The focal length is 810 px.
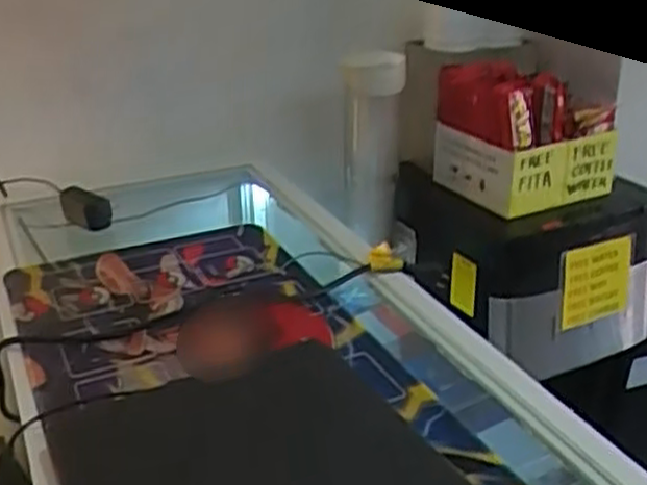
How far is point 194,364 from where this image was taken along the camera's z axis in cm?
70.5

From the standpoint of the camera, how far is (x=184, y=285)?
842mm

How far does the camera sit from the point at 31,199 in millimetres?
1065

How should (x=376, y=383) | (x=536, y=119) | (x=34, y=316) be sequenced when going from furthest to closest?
(x=536, y=119) > (x=34, y=316) > (x=376, y=383)

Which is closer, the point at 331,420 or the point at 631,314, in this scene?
the point at 331,420

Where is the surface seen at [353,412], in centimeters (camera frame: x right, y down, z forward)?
(2.3, 13.2, 62.9)

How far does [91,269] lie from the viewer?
86.7cm

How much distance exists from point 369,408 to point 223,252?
0.336m

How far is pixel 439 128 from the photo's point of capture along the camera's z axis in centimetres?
117.7

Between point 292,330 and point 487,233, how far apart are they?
470 mm

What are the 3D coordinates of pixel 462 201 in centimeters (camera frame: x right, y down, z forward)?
(20.1, -6.0, 118.2)

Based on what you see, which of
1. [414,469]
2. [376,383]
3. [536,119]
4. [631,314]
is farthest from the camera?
[631,314]

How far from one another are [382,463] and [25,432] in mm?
280

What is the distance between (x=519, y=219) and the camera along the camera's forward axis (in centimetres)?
111.4

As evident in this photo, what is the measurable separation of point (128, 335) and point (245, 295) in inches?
5.28

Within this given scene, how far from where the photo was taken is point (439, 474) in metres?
0.580

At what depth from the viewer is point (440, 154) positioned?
119.7cm

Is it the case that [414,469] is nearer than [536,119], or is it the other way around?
[414,469]

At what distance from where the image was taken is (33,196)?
106.7cm

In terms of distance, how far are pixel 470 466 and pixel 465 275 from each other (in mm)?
519

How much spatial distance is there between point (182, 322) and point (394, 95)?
0.491 m

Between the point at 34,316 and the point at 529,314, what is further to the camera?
the point at 529,314

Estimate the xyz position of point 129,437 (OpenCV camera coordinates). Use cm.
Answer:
(-14.1, 14.2, 58.6)
